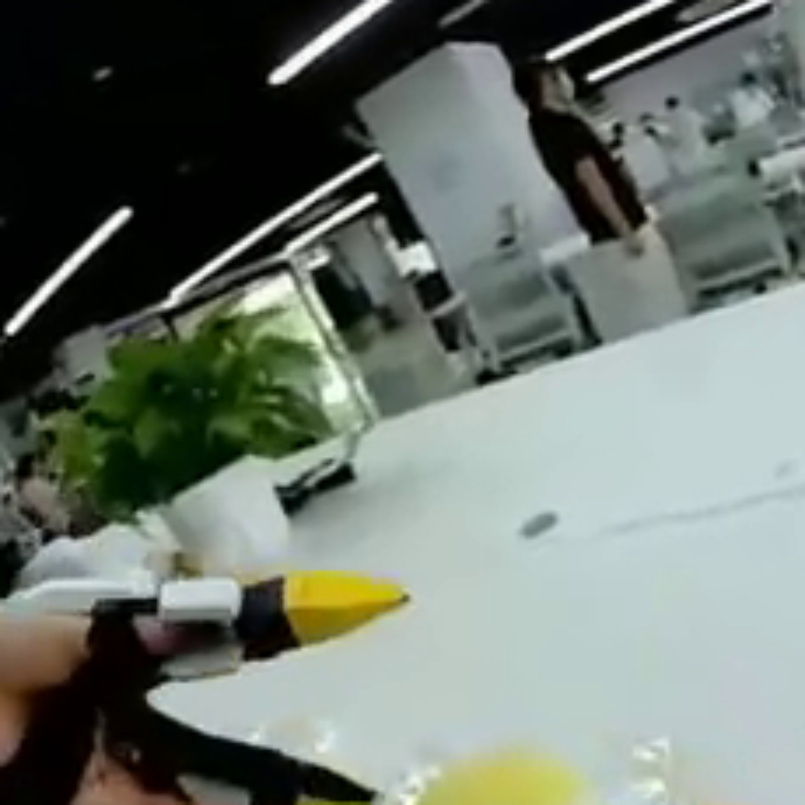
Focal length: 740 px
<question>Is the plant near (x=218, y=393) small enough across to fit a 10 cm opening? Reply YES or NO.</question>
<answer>NO</answer>
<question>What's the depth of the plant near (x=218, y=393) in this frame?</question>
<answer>About 872 mm from the camera.</answer>
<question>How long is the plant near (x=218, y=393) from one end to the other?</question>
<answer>Around 360 mm long.</answer>
